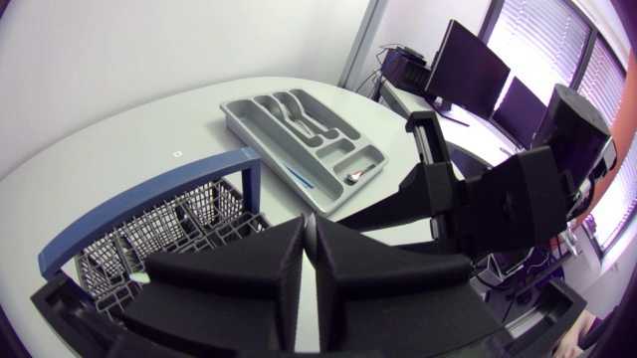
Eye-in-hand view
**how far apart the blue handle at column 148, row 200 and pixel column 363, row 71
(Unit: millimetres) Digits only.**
1436

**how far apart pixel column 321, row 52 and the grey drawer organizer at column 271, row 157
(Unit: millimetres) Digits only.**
840

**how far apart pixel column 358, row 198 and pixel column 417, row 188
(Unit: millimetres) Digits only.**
370

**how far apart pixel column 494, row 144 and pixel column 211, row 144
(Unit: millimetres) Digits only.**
1705

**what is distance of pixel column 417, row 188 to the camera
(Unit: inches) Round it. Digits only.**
5

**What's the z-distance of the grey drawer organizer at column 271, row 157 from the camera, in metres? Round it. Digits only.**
0.42

